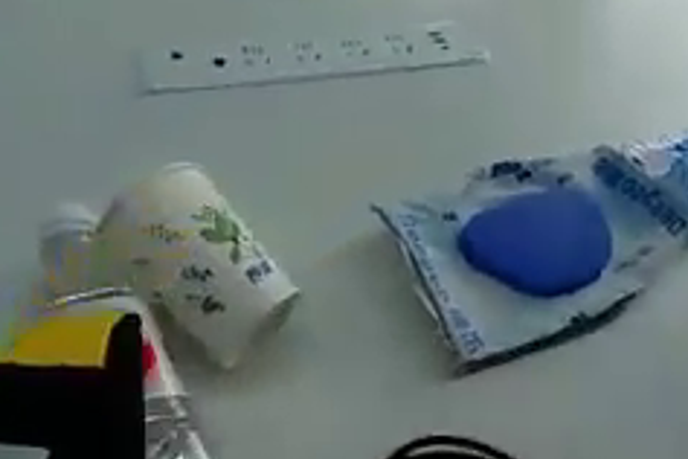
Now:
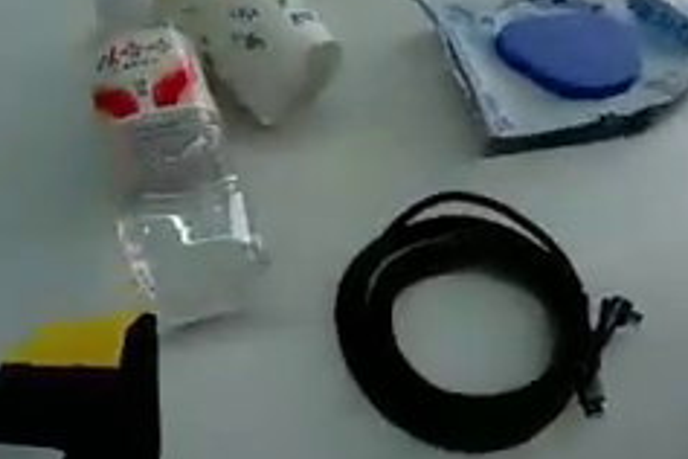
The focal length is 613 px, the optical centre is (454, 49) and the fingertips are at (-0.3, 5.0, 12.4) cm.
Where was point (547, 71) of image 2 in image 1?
[515, 271]
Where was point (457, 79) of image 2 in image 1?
[421, 297]
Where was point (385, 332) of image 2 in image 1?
out of view
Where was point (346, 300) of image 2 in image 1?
out of view
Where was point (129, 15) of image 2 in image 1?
[75, 270]
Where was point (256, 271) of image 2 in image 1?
out of view
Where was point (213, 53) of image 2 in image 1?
[167, 305]
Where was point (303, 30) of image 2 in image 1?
[261, 287]
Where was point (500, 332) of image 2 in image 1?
out of view
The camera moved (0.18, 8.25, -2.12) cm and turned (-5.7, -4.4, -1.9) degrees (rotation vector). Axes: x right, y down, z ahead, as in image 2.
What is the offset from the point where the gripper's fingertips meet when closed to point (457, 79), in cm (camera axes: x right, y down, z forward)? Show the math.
In image 1: (421, 297)
Lens distortion: too large to triangulate
Depth: about 32.5 cm
Right of the camera = (x - centre x) * depth / focal length = (457 - 454) * 32.5 / 613 = 0.2 cm
Down from the camera = (y - centre y) * depth / focal length = (79 - 49) * 32.5 / 613 = 1.6 cm
From the fingertips = (right, down, depth) - fingertips = (0.2, 1.6, 32.5) - (-0.3, 5.0, 12.4) = (0.5, -3.4, 20.1) cm
Is that point where the fingertips would close? no
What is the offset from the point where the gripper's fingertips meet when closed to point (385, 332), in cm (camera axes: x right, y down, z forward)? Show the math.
In image 1: out of view, so can't triangulate
Depth: about 22.1 cm
Right of the camera: about -2.7 cm
Down from the camera: about 11.1 cm
From the fingertips = (right, down, depth) - fingertips = (-2.7, 11.1, 22.1) - (-0.3, 5.0, 12.4) = (-2.4, 6.1, 9.7) cm
Is that point where the fingertips would close? no
